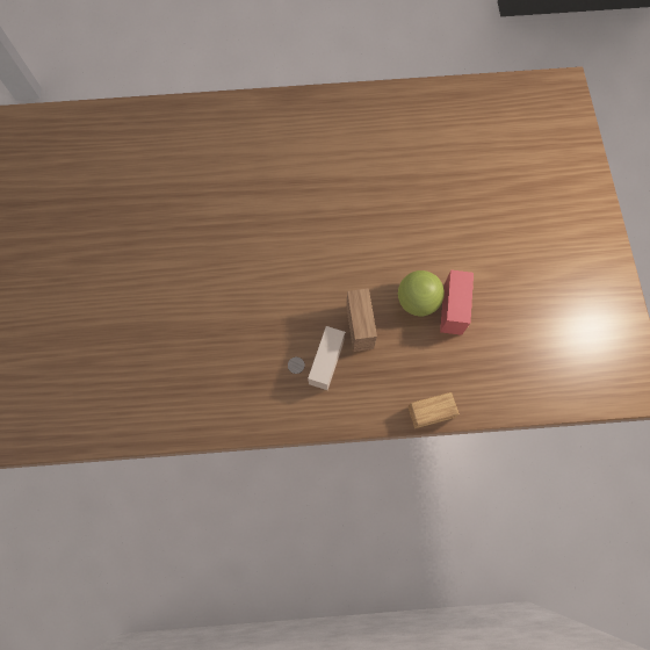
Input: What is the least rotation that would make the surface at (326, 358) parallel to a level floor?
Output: roughly 0 deg
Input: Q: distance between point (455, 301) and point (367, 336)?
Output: roughly 0.14 metres
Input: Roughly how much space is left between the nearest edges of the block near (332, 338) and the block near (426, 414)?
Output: roughly 0.12 metres
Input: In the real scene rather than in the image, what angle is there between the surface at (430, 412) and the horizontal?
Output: roughly 0 deg
